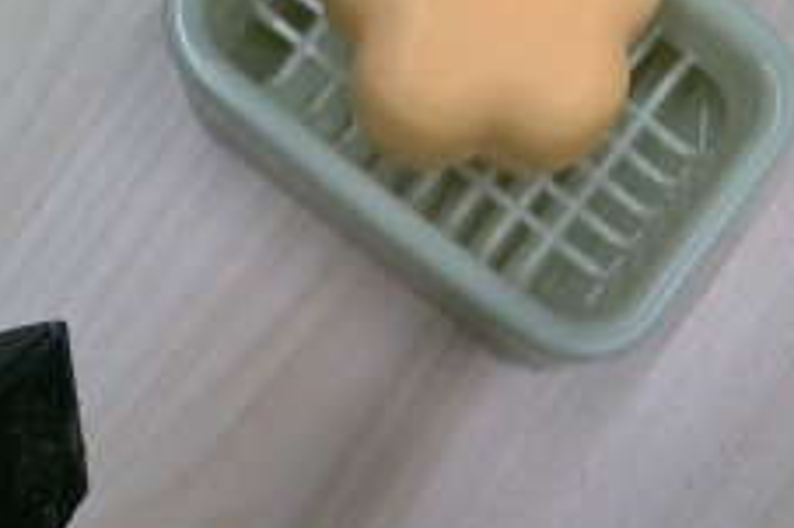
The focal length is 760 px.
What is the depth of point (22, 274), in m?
0.180
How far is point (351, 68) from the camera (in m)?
0.140
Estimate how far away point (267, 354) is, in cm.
18.2
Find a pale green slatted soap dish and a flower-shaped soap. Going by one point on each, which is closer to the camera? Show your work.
Pale green slatted soap dish: pixel (554, 260), depth ~ 17.2 cm
Flower-shaped soap: pixel (487, 19), depth ~ 13.4 cm
Comparison: 13.4 < 17.2
Answer: flower-shaped soap
